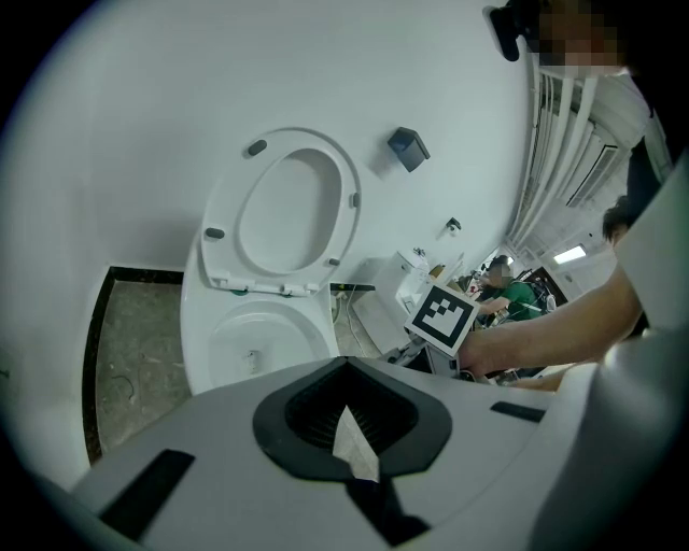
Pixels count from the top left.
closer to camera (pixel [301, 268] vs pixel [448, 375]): Pixel [448, 375]
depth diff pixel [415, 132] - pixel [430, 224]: -774mm
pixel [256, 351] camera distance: 529mm
